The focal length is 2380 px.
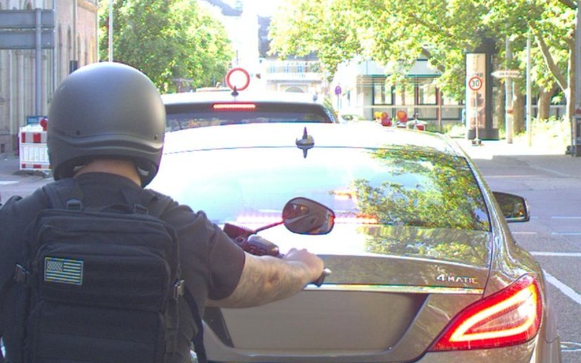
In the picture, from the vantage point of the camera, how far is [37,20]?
212 feet

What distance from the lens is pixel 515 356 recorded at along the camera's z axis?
8051mm

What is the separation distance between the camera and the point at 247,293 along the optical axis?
5.20m

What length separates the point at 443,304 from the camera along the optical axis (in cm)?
788

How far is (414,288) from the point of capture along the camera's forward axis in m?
8.04

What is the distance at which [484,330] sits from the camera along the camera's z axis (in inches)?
314

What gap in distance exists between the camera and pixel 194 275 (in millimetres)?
5059

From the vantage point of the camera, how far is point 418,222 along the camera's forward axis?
8.25 m

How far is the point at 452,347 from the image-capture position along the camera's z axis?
7964 mm
